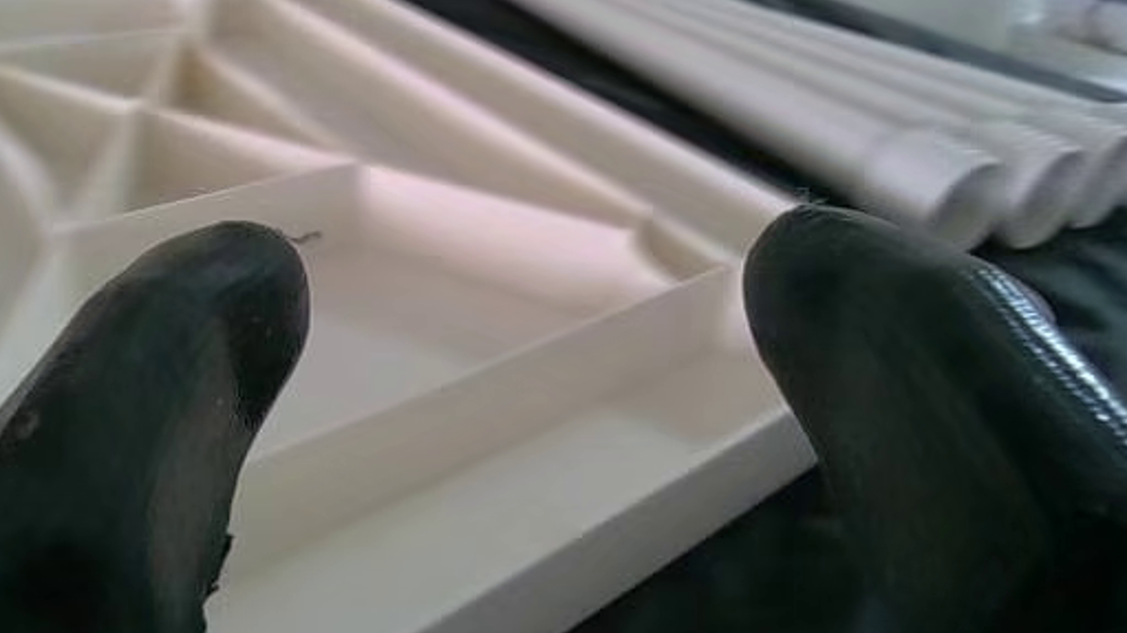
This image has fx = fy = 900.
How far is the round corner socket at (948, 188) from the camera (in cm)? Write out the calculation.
Actual span ≈ 5.3 cm
Edges: (872, 156), (1000, 210)
Apparent span = √((1000 − 872)² + (210 − 156)²) = 139 px
Depth = focal length × actual span ÷ apparent span = 900 × 5.3 ÷ 139 = 34.3 cm
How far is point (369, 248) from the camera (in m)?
0.279
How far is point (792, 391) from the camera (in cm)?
9.2
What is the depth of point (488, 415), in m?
0.206
